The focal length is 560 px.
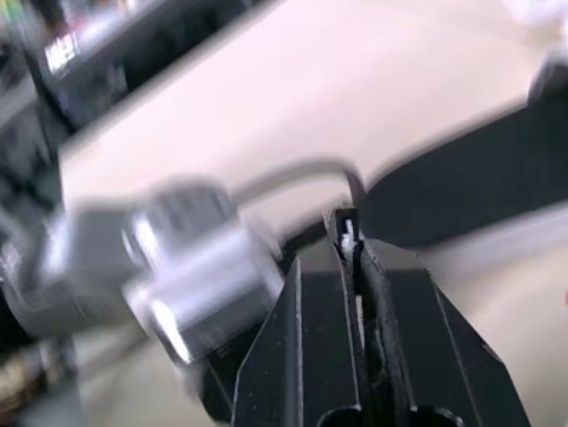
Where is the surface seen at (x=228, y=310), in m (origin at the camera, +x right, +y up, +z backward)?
(-0.016, -0.028, -0.161)

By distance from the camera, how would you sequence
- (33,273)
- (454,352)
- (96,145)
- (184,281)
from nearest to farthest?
(454,352) < (184,281) < (33,273) < (96,145)

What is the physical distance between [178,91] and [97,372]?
0.376 meters

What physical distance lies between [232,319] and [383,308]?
0.311ft

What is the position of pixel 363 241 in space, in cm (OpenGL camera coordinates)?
(1.3, -0.4, -8.8)

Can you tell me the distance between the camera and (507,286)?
242 mm

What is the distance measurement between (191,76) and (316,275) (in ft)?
2.012

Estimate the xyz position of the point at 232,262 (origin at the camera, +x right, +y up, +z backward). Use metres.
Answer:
(-0.015, -0.014, -0.163)

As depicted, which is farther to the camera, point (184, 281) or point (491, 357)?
point (184, 281)

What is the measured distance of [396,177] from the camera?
0.980 feet

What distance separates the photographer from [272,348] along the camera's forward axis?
67 mm

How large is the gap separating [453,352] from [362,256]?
24 millimetres

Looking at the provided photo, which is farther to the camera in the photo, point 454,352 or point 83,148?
point 83,148

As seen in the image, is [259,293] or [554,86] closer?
[259,293]

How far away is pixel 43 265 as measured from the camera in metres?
0.271

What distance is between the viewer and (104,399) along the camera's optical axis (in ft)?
1.102

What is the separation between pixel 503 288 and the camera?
0.798ft

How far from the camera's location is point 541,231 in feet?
0.791

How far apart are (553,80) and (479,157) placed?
2.19 inches

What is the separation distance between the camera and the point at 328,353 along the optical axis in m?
0.064

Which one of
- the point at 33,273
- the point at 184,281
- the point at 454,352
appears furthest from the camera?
the point at 33,273

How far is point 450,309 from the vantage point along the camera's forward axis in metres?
0.071

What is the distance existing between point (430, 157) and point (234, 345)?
0.577 feet
